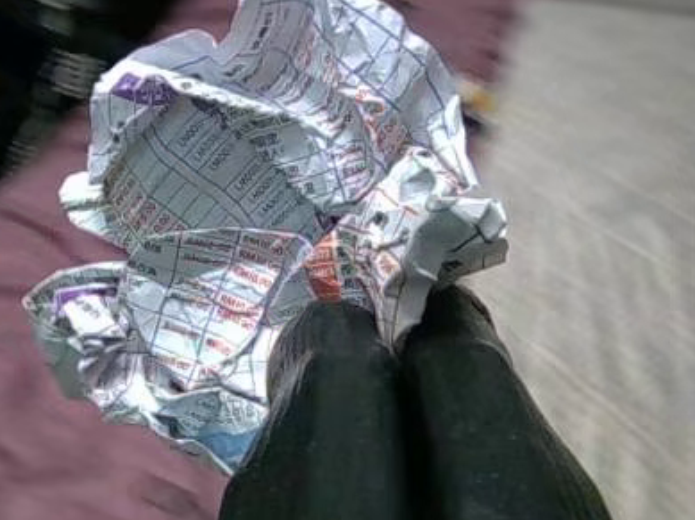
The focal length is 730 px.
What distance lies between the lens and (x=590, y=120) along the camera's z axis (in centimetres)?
90.1

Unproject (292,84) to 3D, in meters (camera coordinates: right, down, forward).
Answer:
(-0.009, -0.027, 0.115)

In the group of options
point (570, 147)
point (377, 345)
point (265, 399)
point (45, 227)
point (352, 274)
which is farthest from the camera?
point (570, 147)

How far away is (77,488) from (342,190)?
13.20 inches

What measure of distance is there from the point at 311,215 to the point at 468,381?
55 millimetres

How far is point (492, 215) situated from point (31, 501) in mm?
369

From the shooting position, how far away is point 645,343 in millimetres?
589

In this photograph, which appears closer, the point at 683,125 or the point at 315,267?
the point at 315,267

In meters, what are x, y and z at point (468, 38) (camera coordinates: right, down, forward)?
(0.162, -0.297, 0.996)

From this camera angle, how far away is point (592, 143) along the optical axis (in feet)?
2.815

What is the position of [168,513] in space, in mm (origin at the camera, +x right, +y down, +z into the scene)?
(-93, 132, 376)

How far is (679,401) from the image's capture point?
0.542 meters

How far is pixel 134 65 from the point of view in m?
0.112

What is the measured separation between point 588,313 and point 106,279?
550 millimetres

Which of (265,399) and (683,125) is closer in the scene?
(265,399)

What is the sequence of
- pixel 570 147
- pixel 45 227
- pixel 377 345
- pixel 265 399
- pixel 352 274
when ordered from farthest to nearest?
pixel 570 147
pixel 45 227
pixel 265 399
pixel 352 274
pixel 377 345

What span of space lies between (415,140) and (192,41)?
38 mm

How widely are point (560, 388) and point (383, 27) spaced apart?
0.476m

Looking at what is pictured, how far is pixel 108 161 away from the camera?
0.115 m

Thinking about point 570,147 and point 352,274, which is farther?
point 570,147

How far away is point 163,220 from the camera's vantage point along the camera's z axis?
0.119 meters

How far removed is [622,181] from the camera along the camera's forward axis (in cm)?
79.7

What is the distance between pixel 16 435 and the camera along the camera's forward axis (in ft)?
1.448
